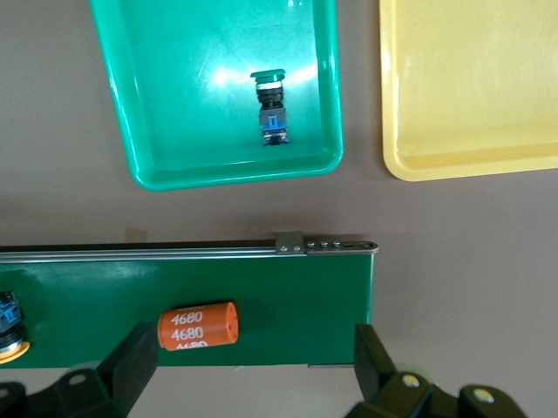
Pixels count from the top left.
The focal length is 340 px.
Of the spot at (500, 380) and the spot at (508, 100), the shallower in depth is the spot at (508, 100).
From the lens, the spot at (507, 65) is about 37.3 cm away.
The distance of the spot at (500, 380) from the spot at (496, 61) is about 45.1 cm.
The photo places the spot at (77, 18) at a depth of 37.0 cm.
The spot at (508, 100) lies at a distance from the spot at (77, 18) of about 49.5 cm.
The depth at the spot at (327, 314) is 40.0 cm.
